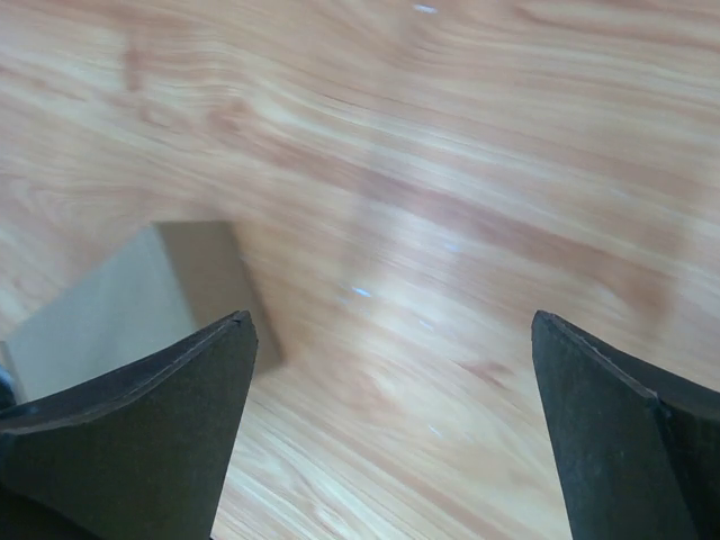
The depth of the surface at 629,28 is 17 centimeters.
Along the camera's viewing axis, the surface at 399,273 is 24 centimeters out.
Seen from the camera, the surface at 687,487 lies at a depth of 6 centimeters.
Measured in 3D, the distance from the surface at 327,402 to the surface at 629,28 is 22 centimeters.
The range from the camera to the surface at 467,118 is 21 centimeters.
